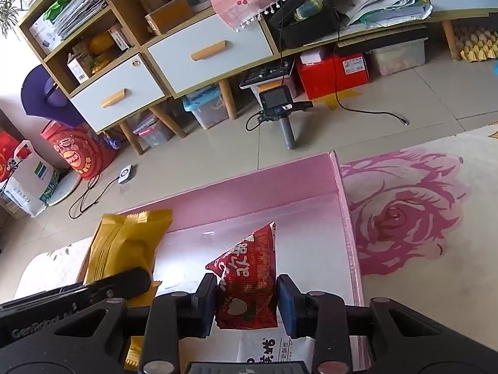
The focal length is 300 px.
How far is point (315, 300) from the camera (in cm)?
9.4
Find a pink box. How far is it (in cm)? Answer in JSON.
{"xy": [279, 187], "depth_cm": 25.0}
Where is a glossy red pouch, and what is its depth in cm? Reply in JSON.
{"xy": [249, 279], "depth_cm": 12.5}
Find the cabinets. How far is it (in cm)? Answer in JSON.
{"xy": [175, 59], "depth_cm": 86.0}
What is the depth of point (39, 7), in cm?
67.1
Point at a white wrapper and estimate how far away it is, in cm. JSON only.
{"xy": [271, 352], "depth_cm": 16.7}
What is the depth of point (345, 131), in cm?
79.6
